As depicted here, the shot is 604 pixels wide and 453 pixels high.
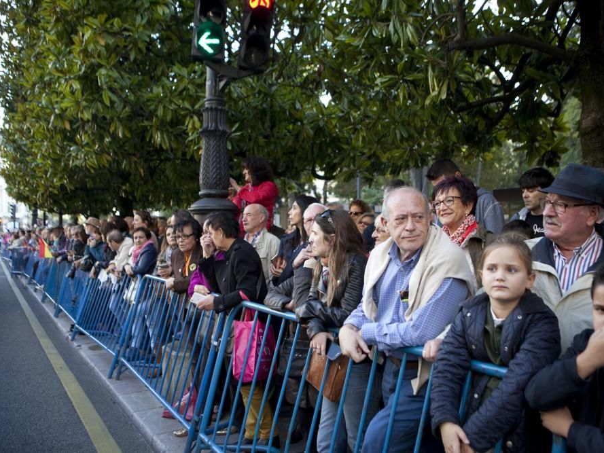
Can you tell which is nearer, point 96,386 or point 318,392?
point 318,392

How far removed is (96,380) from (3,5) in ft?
33.4

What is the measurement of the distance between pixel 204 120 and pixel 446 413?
4066mm

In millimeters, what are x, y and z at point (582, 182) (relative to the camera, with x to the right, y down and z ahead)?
(1427, -225, 2696)

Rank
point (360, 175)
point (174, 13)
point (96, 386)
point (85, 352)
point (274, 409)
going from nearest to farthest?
point (274, 409) → point (96, 386) → point (85, 352) → point (174, 13) → point (360, 175)

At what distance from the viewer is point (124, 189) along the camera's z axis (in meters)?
14.3

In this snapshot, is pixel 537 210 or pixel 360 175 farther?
pixel 360 175

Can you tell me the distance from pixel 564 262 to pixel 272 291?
212 cm

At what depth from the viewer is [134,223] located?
24.9 feet

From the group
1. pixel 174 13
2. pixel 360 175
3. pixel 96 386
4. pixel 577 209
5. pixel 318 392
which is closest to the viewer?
pixel 577 209

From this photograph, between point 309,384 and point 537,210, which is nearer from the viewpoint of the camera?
point 309,384

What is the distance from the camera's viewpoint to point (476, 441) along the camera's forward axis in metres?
2.06

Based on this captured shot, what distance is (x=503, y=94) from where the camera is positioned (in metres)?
6.52

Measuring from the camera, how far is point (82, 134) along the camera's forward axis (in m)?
8.90

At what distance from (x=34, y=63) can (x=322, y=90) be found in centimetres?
559

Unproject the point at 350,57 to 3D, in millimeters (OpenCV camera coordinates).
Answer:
(552, -1907, 6046)

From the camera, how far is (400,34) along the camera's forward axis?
4348 mm

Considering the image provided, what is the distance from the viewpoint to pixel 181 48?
885 cm

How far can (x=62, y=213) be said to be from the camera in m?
24.7

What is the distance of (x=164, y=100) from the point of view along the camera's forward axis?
7.70 metres

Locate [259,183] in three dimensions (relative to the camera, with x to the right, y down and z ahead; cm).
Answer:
(-47, -48, 606)

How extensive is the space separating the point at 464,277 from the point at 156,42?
755cm

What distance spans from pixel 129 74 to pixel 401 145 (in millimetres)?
4450
